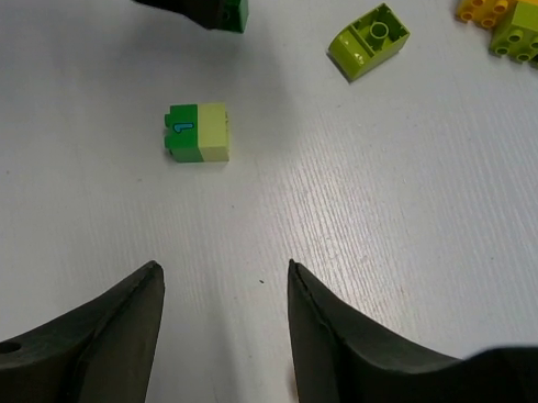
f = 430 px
> For someone opposite the camera, to bring the green-and-lime lego located at (378, 34) closer to the small dark green lego located at (234, 21), should I say move it to your right or left?
Right
> Suppose the image were accidentally flipped horizontally. Would the green-and-lime lego located at (378, 34) then show up to the left or right of the small dark green lego located at (234, 21)?
Left
